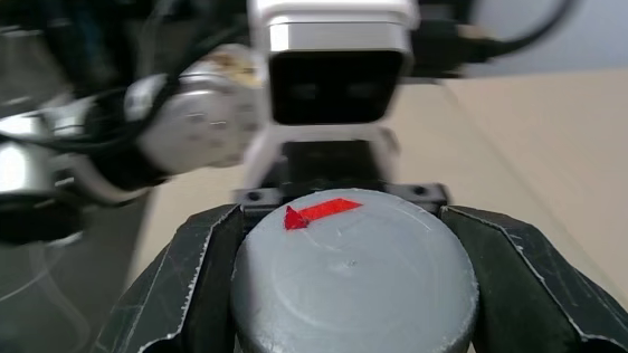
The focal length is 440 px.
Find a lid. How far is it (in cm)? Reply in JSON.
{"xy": [353, 308], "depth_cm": 7.7}
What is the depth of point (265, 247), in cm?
9.0
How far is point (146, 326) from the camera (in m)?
0.060
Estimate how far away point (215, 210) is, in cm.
9.2
